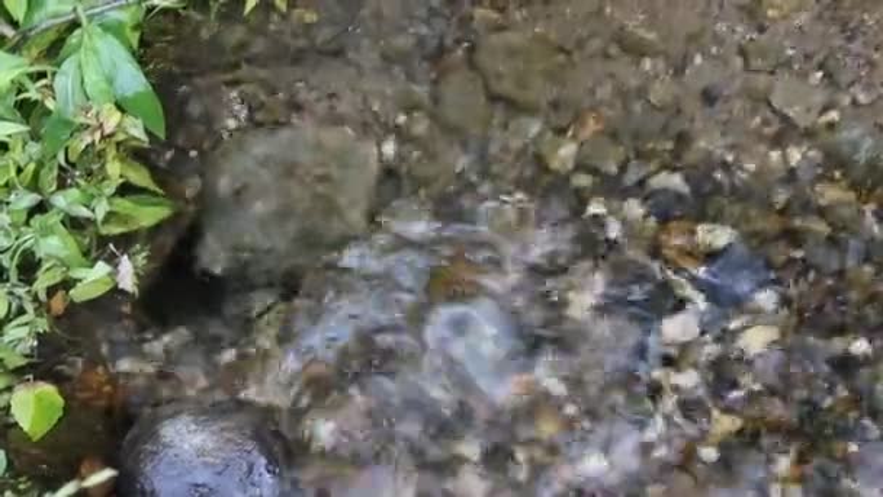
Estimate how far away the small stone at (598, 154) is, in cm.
228.7
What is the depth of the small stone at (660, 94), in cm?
233.2
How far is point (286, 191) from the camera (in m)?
2.22
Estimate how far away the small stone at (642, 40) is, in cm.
236.3
